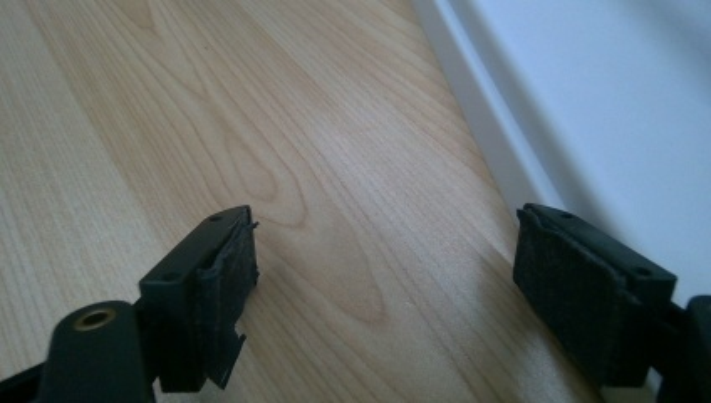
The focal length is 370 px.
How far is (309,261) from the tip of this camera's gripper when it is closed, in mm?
25

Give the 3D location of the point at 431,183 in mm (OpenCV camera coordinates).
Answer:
(25, -6, 118)

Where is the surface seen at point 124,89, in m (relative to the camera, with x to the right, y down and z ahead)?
(-0.088, -0.043, 0.138)

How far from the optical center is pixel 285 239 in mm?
108

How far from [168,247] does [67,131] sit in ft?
0.21

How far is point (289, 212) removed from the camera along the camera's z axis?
0.11m

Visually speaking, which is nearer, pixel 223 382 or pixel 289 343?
pixel 223 382

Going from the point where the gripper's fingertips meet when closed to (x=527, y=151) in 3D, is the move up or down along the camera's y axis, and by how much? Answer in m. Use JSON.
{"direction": "up", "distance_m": 0.022}

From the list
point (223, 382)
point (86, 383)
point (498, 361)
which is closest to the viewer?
point (86, 383)

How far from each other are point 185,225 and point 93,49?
99 millimetres

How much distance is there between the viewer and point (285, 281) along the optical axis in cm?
10.2

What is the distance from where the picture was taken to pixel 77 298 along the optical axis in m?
0.10

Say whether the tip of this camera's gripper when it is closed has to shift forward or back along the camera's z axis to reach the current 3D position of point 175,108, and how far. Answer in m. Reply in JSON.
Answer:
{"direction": "forward", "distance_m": 0.022}

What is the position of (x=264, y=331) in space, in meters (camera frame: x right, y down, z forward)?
(-0.024, 0.034, 0.095)

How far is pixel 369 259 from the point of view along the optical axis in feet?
0.34

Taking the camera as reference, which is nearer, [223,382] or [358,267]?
[223,382]

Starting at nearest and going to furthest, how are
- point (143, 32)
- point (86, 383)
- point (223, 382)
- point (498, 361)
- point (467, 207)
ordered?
point (86, 383) → point (223, 382) → point (498, 361) → point (467, 207) → point (143, 32)

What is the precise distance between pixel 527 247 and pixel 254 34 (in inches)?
5.37

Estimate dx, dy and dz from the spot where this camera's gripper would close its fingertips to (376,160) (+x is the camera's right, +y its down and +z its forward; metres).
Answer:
(-0.002, -0.020, 0.010)

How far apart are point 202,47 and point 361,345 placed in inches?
5.21

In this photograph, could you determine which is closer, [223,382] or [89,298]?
[223,382]

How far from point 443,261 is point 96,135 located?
0.413 ft

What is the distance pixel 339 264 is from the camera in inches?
4.11

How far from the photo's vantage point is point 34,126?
130 mm

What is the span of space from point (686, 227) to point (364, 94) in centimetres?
10.4

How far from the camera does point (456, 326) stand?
0.10 m

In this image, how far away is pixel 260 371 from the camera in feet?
0.30
